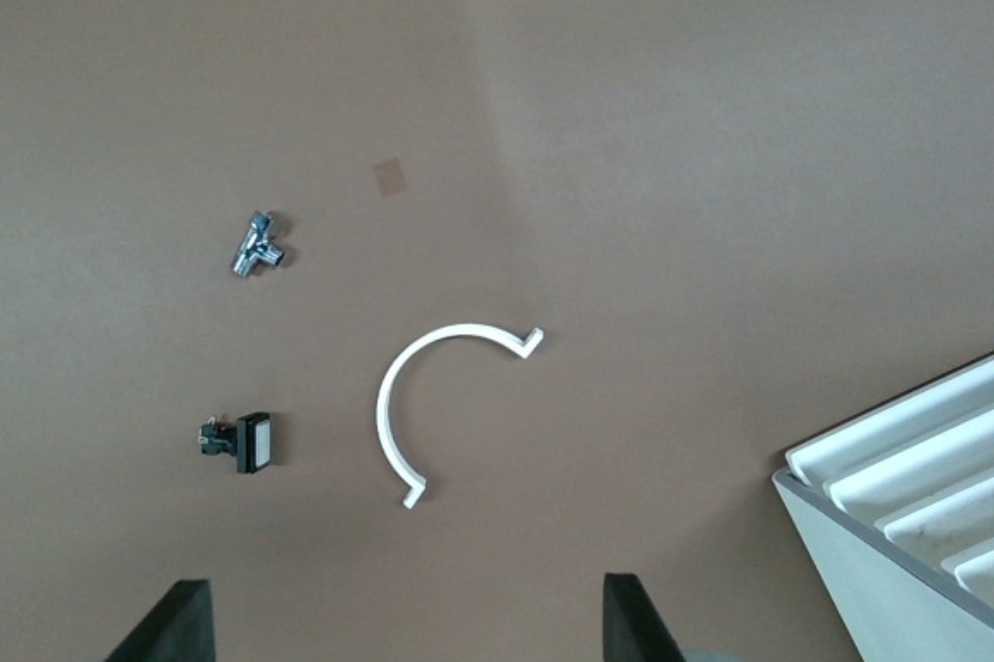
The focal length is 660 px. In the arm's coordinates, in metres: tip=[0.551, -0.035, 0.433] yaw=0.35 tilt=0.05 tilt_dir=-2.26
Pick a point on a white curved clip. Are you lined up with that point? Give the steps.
White curved clip: pixel (479, 331)
Where the gripper would land: (464, 353)
Offset right in the picture ≈ 0.014 m
Offset up in the picture ≈ 0.020 m
Picture right, in the arm's axes = (cos(yaw), sin(yaw)) = (cos(0.35), sin(0.35)) = (0.939, 0.343)
Picture up, in the arm's axes = (-sin(yaw), cos(yaw)) = (-0.343, 0.939)
Move = offset right * picture right + offset up * picture up = 0.014 * (0.939, 0.343) + 0.020 * (-0.343, 0.939) = (0.006, 0.024) m
New position = tip + move = (0.551, -0.035) + (0.006, 0.024) = (0.557, -0.011) m
Length of the move = sqrt(0.006^2 + 0.024^2) = 0.025 m
Lined up (within 0.02 m)? 0.025 >= 0.02, so no
